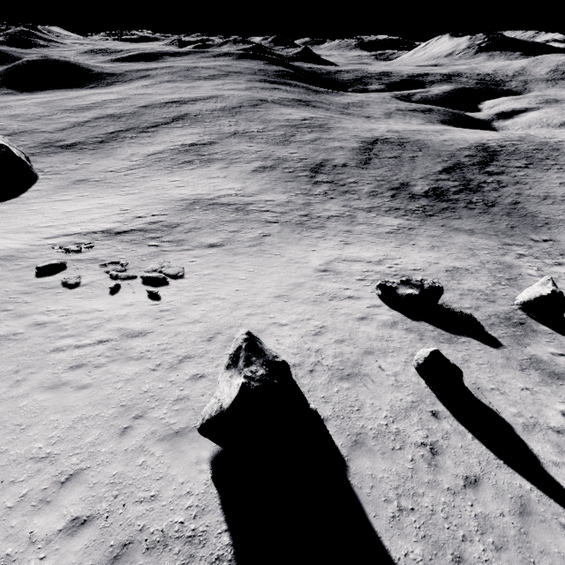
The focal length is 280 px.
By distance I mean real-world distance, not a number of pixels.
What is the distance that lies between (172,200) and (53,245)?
11.6 meters

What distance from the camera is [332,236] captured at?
23.9 meters

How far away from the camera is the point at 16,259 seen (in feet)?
52.8

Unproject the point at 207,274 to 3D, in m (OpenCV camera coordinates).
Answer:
(-4.40, -0.49, 16.48)

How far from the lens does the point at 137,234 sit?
21016 mm

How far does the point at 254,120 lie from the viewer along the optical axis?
199ft

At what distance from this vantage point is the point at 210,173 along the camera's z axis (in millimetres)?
37281

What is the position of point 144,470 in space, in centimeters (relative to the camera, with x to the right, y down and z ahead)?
(-331, 449, 677)

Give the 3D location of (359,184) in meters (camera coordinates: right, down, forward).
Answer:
(9.99, -12.73, 36.53)

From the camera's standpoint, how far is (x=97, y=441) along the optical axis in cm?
724

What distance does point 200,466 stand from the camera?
6949 mm

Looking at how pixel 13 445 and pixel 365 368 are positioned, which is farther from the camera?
pixel 365 368

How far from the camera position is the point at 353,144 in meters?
48.7

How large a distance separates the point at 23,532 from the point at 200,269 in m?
12.7

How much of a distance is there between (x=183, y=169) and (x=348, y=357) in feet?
124

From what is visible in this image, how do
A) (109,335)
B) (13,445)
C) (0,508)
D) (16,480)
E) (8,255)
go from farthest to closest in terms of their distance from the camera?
(8,255) → (109,335) → (13,445) → (16,480) → (0,508)

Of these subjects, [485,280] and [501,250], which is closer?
[485,280]

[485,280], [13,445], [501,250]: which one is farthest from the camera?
[501,250]

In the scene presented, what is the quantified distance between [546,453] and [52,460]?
1349 cm

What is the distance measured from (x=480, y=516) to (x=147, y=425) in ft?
28.2

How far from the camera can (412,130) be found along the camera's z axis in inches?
2402

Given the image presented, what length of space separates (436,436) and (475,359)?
5.42 m

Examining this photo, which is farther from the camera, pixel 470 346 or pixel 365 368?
pixel 470 346
